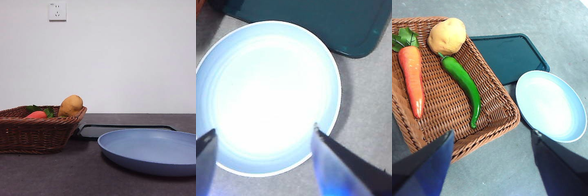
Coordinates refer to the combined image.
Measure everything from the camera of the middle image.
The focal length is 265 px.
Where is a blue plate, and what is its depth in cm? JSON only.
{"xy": [204, 85], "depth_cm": 37.7}
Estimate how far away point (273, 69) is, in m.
0.357
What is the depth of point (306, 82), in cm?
33.7
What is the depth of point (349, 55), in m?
0.326
